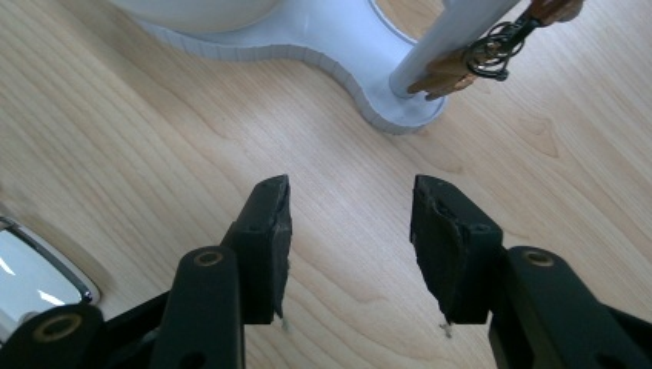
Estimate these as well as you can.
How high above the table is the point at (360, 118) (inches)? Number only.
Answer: 0.0
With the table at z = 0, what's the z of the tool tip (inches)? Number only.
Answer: 3.5
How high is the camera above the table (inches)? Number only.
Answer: 7.8
